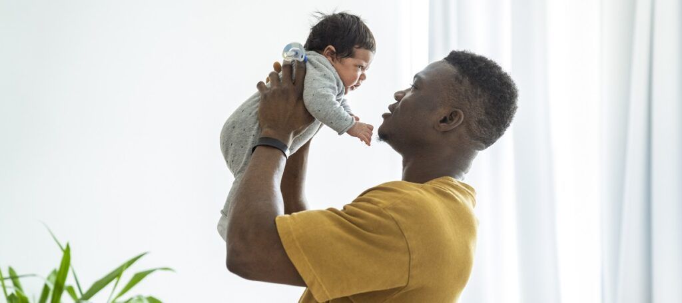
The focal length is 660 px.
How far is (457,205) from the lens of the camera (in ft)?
4.22

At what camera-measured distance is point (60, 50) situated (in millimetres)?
2215

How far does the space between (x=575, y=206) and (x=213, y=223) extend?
4.70 ft

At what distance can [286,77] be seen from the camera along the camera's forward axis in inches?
58.3

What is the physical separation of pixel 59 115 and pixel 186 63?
1.71 feet

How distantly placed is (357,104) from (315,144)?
0.29 metres

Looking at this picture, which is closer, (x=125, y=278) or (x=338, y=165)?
(x=125, y=278)

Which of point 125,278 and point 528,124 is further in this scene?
point 528,124

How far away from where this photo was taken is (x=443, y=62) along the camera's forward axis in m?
1.54

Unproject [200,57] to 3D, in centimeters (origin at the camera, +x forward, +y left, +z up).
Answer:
(256, 54, 36)

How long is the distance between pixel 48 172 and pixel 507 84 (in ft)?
4.93

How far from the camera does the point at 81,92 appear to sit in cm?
226

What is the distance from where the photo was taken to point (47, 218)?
2.15m

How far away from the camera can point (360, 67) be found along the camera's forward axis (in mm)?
1678

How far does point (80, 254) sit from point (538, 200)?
1.73 meters

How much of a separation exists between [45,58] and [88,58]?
0.49 ft

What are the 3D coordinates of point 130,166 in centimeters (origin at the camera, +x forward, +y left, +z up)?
(236, 75, -5)

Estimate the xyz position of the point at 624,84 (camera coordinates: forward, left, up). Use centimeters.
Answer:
(257, -110, 26)

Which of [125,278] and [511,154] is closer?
[125,278]

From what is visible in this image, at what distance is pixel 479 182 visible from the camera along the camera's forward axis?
9.12 feet

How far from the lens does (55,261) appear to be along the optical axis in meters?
2.16
